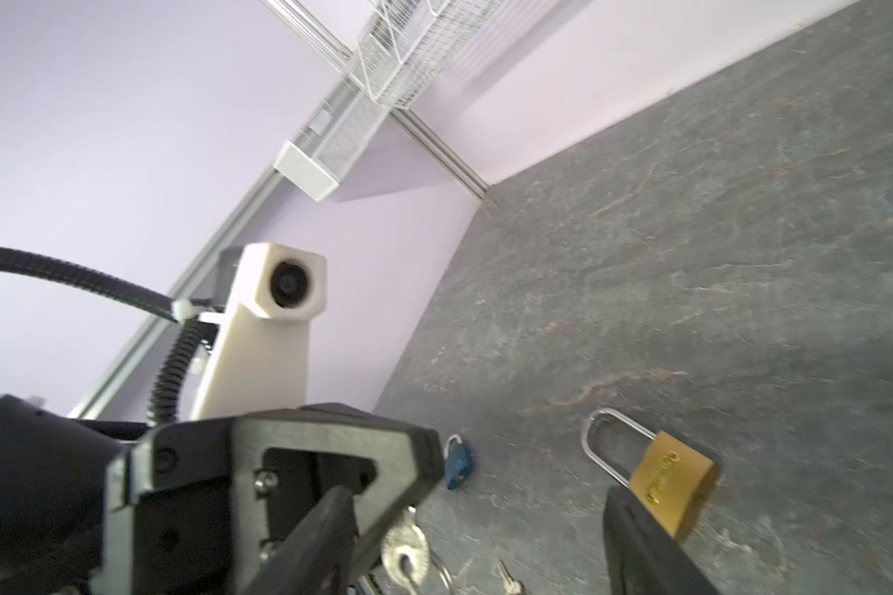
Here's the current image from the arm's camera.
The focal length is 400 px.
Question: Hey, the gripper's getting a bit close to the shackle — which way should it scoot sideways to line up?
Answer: right

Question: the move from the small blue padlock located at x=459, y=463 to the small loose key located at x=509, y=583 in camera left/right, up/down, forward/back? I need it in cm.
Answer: right by 5.0; down by 4.8; back by 12.1

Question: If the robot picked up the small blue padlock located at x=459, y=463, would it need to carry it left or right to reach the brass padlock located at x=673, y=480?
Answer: right

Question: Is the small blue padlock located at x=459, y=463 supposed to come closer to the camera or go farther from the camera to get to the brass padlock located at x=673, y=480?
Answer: closer

